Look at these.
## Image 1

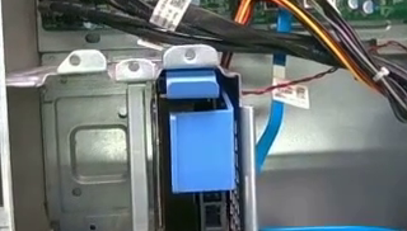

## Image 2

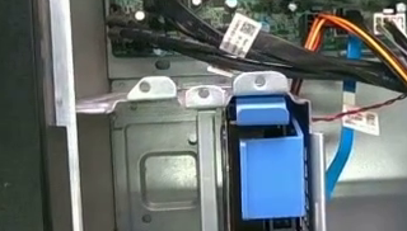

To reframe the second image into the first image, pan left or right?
right

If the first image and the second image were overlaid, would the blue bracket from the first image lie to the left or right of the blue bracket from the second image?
left

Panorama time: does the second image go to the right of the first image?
no

